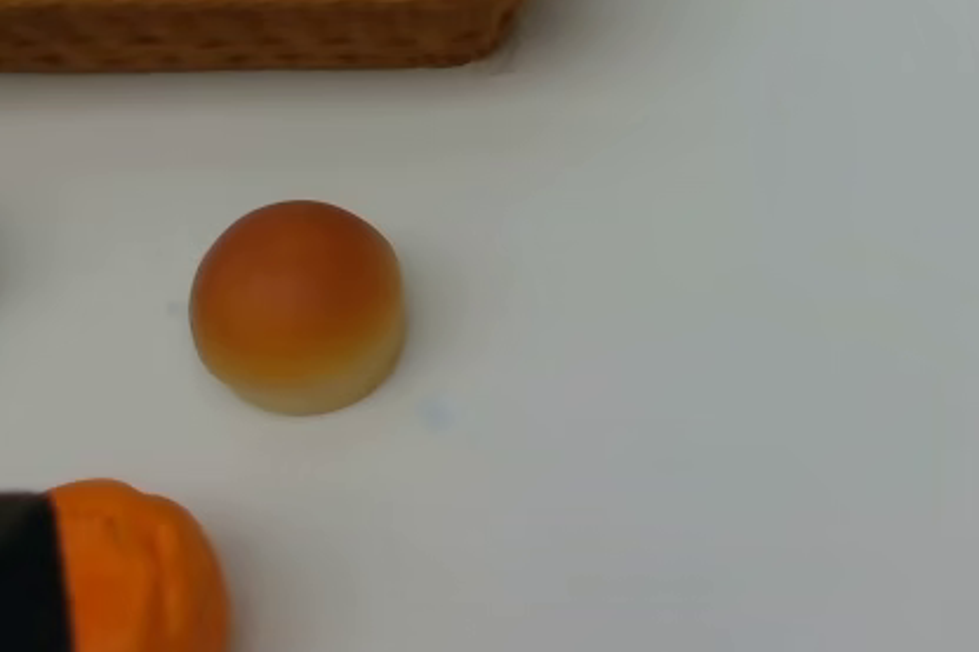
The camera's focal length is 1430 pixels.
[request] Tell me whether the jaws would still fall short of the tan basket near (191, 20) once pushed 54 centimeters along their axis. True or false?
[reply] False.
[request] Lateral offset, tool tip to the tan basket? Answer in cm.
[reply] 13.0 centimeters to the left.
